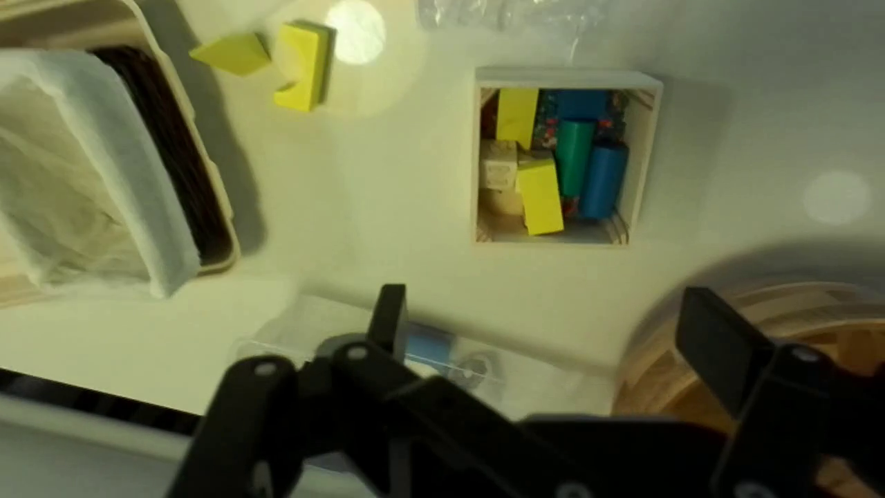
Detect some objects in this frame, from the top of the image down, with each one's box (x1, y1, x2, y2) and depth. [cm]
yellow block: [274, 23, 330, 112]; 38.0 cm
yellow block: [189, 33, 270, 76]; 38.7 cm
wooden box: [471, 67, 663, 246]; 43.4 cm
yellow block: [496, 88, 539, 150]; 40.1 cm
blue block: [557, 89, 608, 120]; 39.5 cm
green cylinder: [555, 120, 596, 197]; 40.4 cm
natural wood block: [480, 140, 518, 190]; 40.4 cm
blue cylinder: [578, 143, 628, 219]; 40.7 cm
yellow block: [517, 158, 564, 235]; 39.9 cm
round wooden basket: [613, 282, 885, 497]; 40.0 cm
clear plastic container: [232, 296, 612, 420]; 55.8 cm
blue block: [402, 322, 452, 375]; 50.5 cm

